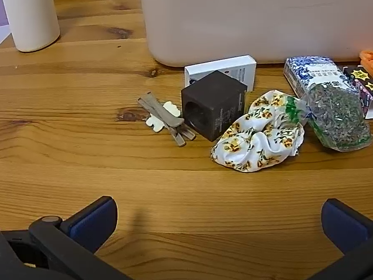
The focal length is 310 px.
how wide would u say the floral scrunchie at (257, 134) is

0.059 m

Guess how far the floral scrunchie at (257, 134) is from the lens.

0.206 m

